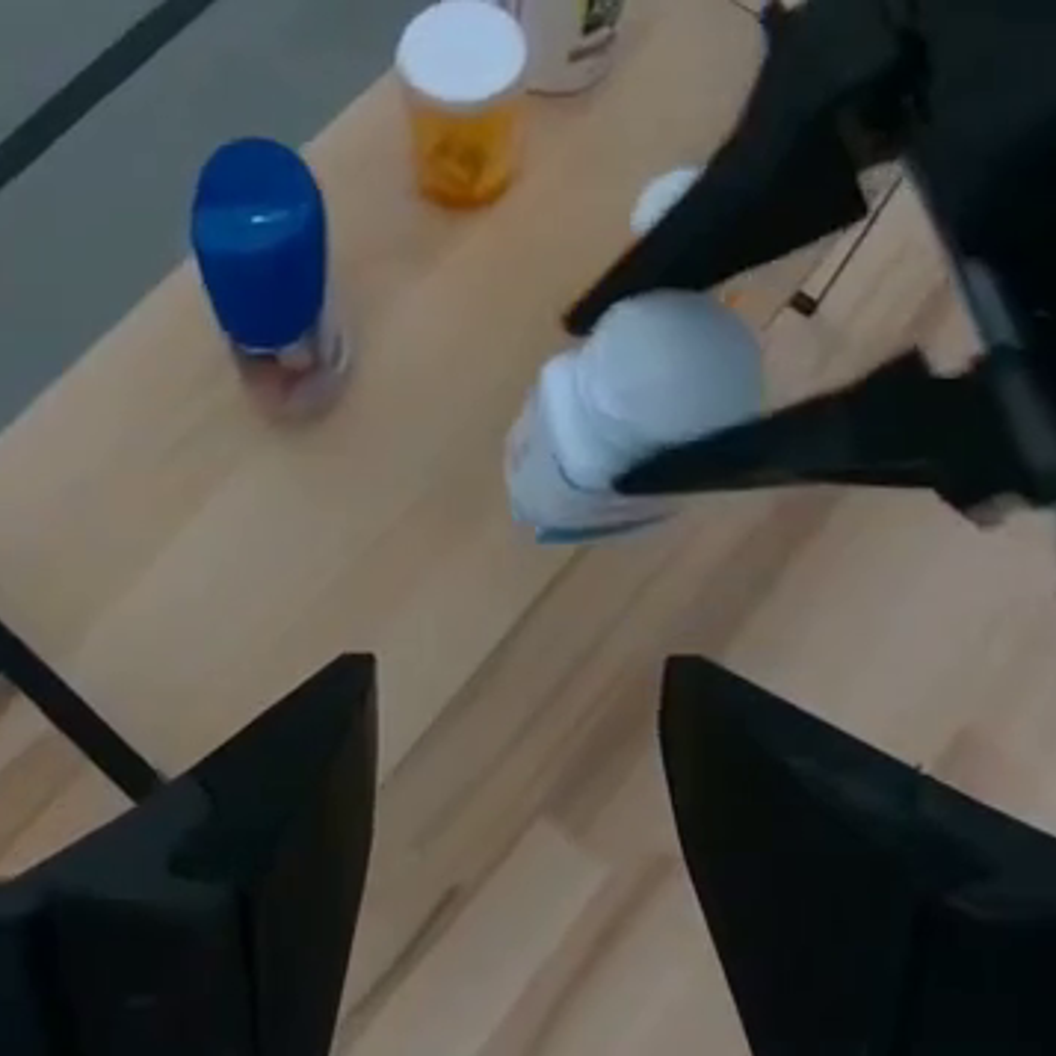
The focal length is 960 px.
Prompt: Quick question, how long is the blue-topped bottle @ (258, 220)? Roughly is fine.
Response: Roughly 0.09 m.

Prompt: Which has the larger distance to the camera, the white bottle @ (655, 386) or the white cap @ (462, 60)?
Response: The white cap.

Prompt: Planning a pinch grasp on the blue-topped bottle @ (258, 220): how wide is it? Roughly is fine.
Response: Roughly 0.04 m.

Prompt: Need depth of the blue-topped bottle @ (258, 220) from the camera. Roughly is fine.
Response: Roughly 0.28 m.

